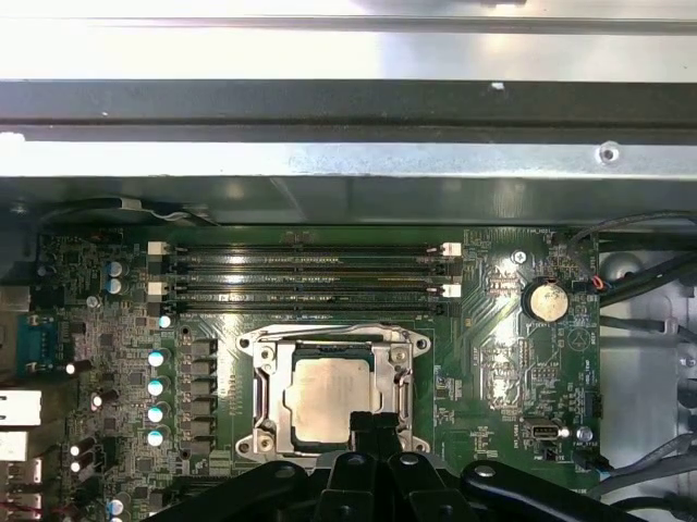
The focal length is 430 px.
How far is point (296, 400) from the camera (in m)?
0.22
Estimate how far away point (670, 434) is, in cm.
24.2
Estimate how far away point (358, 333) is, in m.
0.23
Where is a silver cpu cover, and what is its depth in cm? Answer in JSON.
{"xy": [318, 372], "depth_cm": 22.2}
